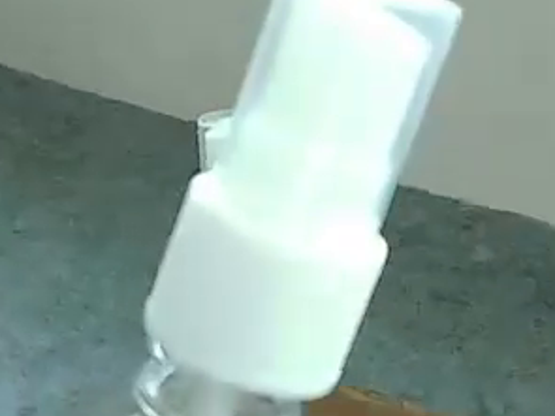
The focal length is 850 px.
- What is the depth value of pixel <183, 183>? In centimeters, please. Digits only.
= 43.6
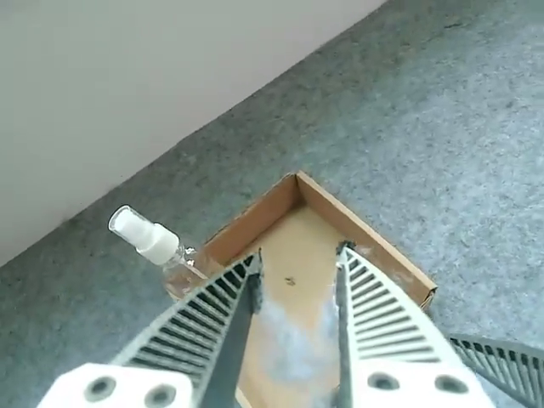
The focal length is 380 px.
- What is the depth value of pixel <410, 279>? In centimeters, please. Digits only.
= 28.4
